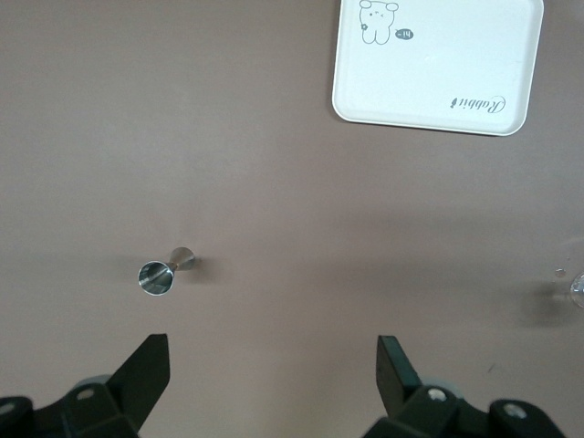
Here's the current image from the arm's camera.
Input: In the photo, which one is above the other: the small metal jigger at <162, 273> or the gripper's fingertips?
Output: The small metal jigger at <162, 273>
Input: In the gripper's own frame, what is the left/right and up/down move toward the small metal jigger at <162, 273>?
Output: 17.3 centimeters left, then 3.6 centimeters down
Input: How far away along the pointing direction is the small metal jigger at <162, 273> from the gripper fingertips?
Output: Approximately 32.1 centimeters
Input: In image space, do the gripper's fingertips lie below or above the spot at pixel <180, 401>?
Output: Above
